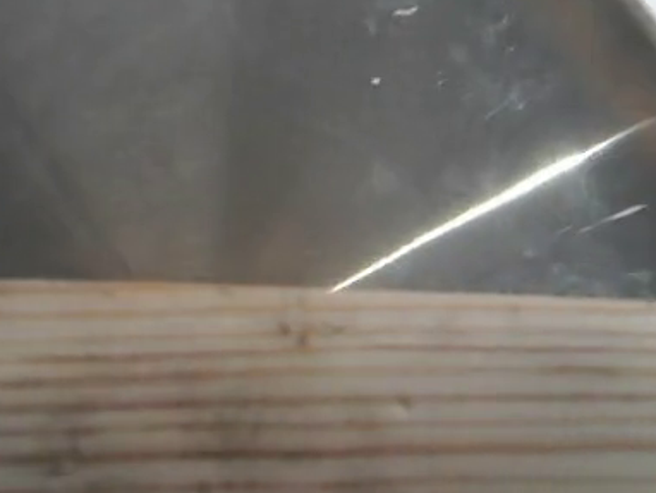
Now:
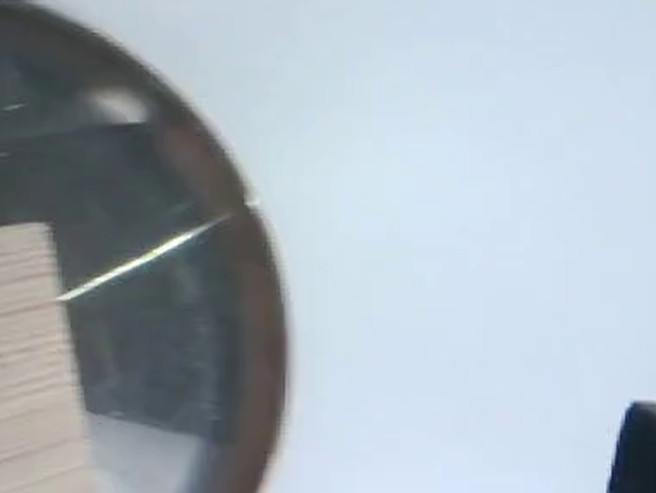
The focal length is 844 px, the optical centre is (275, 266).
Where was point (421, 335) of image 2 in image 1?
out of view
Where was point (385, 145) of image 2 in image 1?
out of view
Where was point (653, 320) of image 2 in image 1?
out of view
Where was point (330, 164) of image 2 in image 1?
out of view
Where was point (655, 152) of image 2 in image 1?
out of view
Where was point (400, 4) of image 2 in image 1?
out of view
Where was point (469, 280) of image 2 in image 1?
out of view
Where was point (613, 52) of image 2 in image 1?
out of view
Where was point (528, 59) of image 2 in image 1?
out of view
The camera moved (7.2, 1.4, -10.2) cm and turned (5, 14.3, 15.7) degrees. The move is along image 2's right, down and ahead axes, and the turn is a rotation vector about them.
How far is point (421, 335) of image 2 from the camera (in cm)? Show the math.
In image 1: out of view, so can't triangulate
Depth ≈ 35.6 cm
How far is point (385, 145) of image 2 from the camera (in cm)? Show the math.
In image 1: out of view, so can't triangulate
Depth ≈ 35.8 cm
